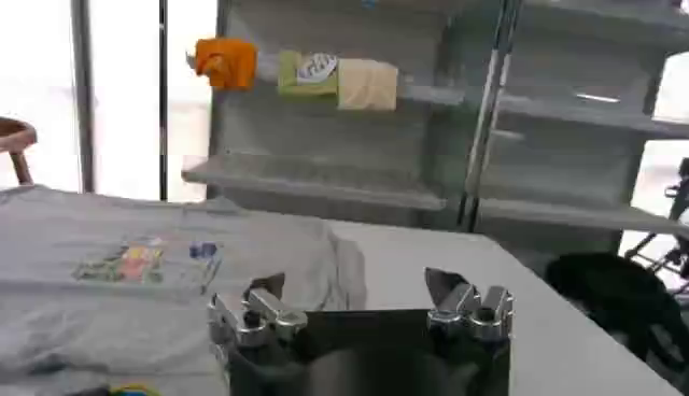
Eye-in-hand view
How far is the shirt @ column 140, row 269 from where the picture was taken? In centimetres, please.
Roughly 42.1 centimetres
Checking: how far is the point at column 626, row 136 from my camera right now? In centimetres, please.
Roughly 161.1 centimetres
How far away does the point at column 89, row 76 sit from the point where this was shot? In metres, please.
Roughly 1.676 metres
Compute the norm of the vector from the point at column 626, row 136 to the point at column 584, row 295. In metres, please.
Roughly 0.816 metres
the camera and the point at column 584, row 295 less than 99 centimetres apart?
No
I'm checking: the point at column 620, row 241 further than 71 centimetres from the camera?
Yes
